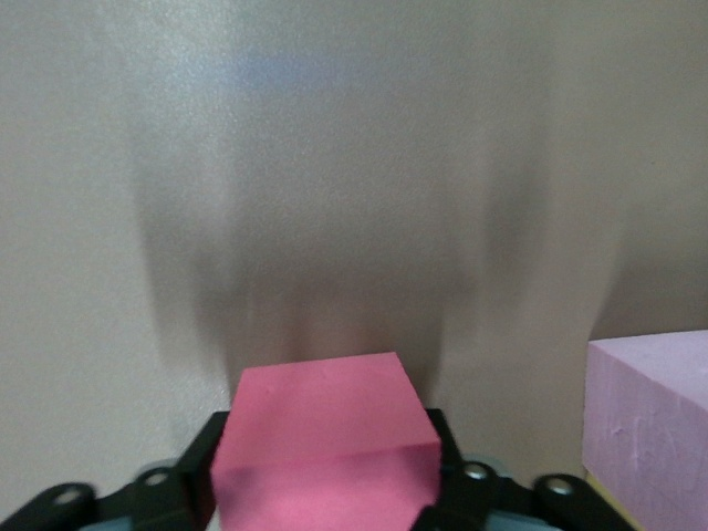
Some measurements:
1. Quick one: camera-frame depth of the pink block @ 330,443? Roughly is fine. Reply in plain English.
Looks like 11 cm.
